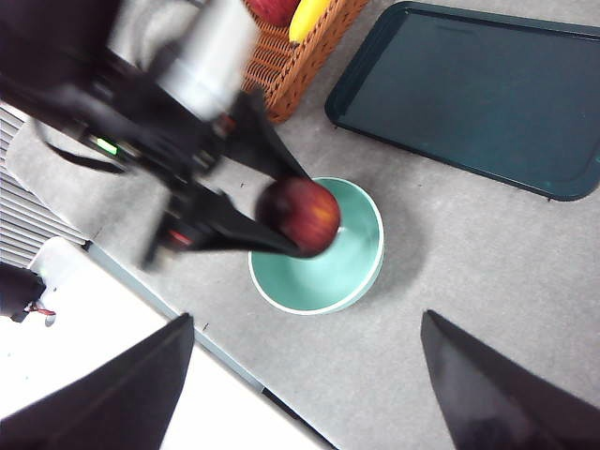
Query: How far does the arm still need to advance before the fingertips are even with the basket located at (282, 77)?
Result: 35.0 centimetres.
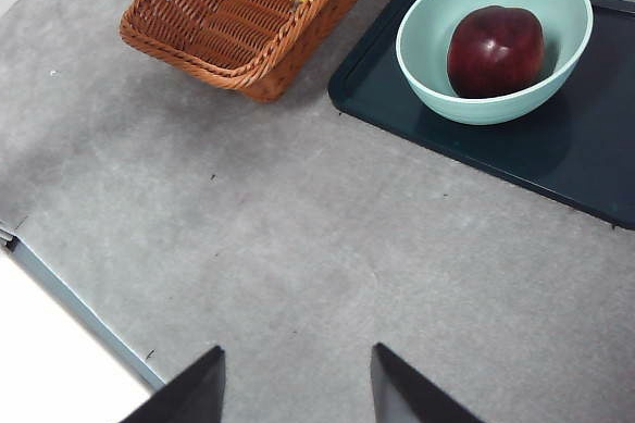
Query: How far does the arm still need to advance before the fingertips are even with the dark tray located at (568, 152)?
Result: 22.2 centimetres.
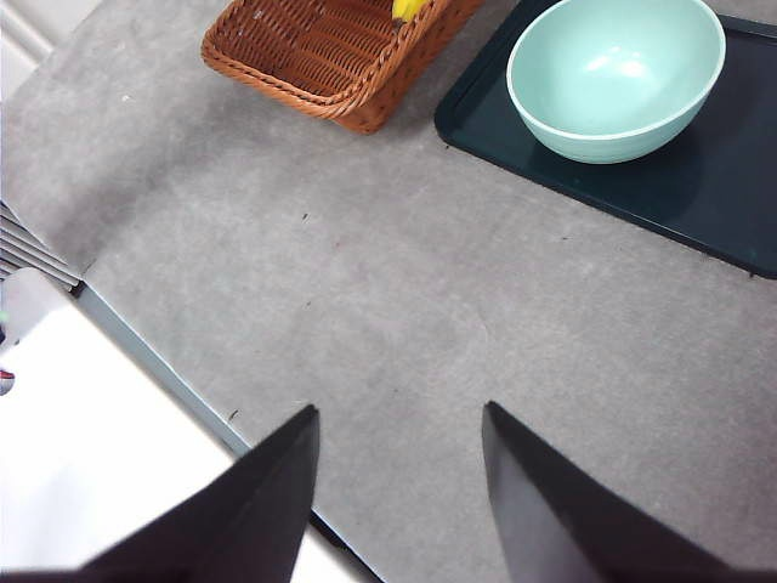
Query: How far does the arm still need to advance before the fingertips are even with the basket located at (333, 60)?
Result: 42.0 centimetres.
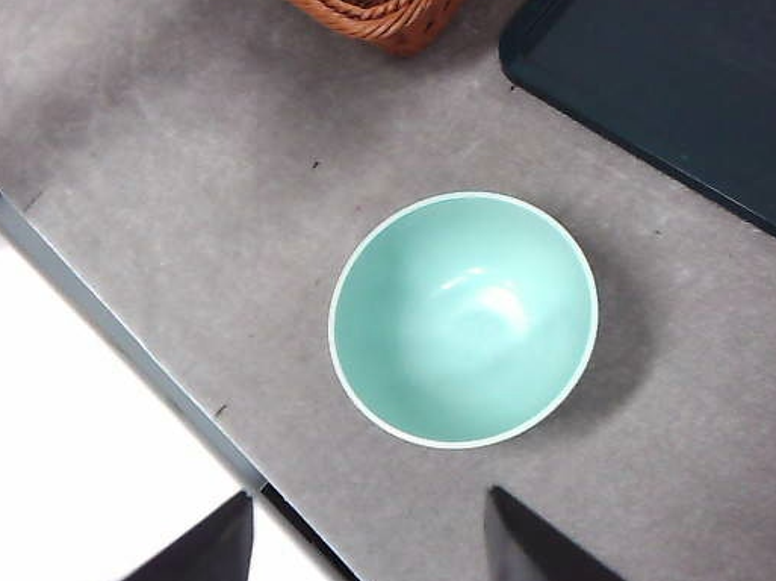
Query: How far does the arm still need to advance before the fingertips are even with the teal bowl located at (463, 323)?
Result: 22.7 centimetres.
